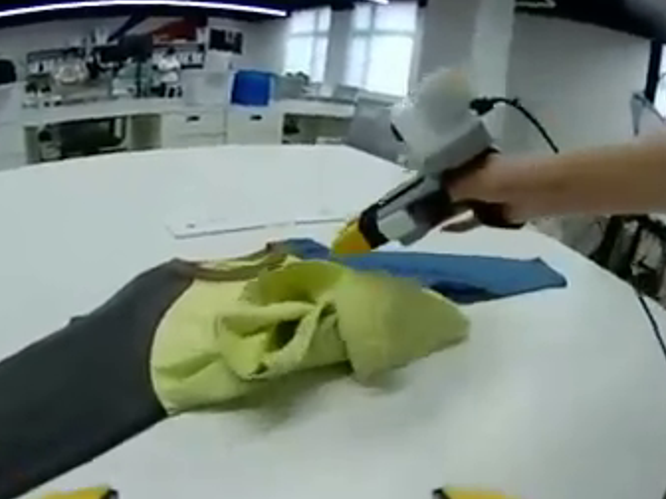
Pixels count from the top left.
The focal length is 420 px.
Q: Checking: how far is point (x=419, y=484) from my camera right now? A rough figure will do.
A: 9 in
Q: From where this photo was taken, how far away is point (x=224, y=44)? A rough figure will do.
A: 193 in
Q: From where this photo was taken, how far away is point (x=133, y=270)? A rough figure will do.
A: 17 in
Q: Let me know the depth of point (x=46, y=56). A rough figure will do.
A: 181 in
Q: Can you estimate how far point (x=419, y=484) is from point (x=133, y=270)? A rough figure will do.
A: 14 in
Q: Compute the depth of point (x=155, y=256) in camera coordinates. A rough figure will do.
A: 18 in
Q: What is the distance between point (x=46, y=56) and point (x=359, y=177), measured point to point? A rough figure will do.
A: 242 in
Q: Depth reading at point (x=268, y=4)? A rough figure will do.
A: 242 in
